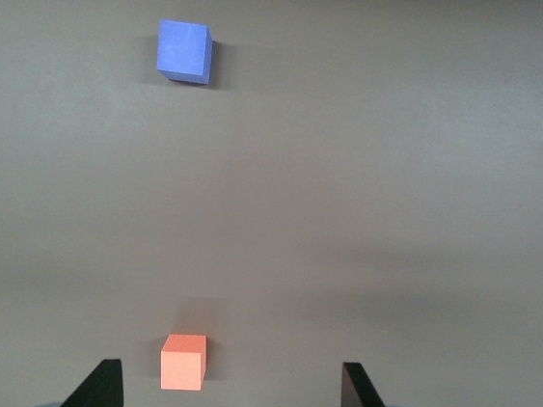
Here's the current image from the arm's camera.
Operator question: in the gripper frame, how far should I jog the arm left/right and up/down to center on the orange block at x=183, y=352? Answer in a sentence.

Move the gripper 101mm left and 166mm down.

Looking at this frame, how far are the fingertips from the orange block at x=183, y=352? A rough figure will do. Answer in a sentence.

Distance is 428mm.

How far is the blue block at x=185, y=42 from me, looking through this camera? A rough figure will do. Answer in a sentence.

The blue block at x=185, y=42 sits about 466mm away.

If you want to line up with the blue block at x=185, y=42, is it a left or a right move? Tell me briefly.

Left, no doubt.

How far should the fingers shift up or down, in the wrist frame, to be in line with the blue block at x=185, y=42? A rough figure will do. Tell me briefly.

Target offset 262mm up.

